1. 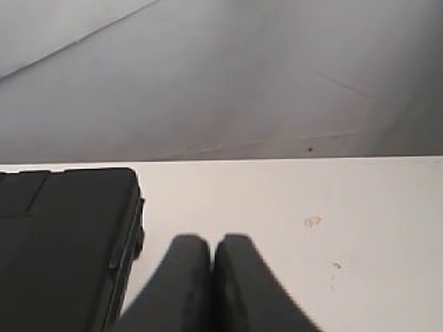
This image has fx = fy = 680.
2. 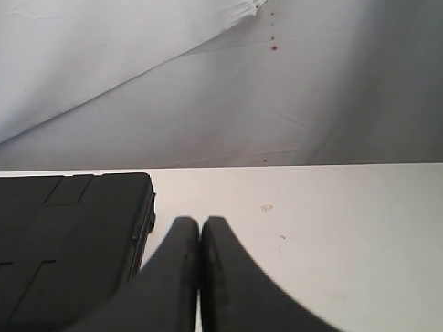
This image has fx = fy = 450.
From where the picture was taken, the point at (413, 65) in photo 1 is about 95.3 cm away.
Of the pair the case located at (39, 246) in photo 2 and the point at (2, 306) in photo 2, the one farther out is the case located at (39, 246) in photo 2.
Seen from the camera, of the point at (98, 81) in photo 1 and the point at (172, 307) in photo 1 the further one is the point at (98, 81) in photo 1.
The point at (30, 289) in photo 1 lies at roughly 41.9 cm from the camera.
